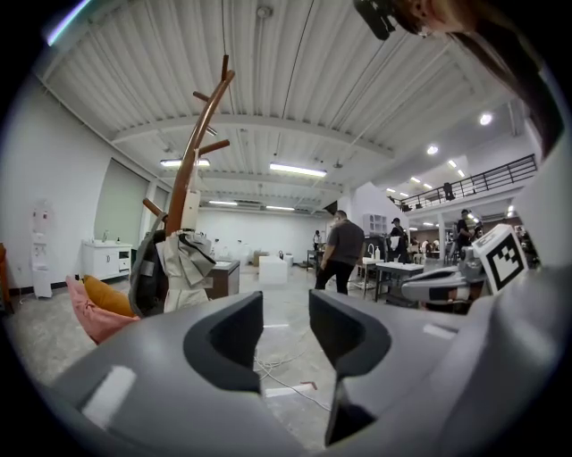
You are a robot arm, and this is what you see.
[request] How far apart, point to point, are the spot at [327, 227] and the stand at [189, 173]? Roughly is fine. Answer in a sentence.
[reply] The actual distance between the spot at [327, 227] and the stand at [189, 173] is close to 18 feet.
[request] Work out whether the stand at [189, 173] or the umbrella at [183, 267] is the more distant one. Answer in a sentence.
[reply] As for the stand at [189, 173] and the umbrella at [183, 267], the farther away is the stand.
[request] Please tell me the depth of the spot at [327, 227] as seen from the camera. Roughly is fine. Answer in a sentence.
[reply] The picture puts the spot at [327, 227] at a depth of 18 feet.
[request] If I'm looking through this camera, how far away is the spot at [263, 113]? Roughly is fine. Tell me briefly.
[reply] The depth of the spot at [263, 113] is 5 feet.
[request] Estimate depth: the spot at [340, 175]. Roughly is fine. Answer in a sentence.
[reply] The estimated depth of the spot at [340, 175] from the camera is 11 feet.
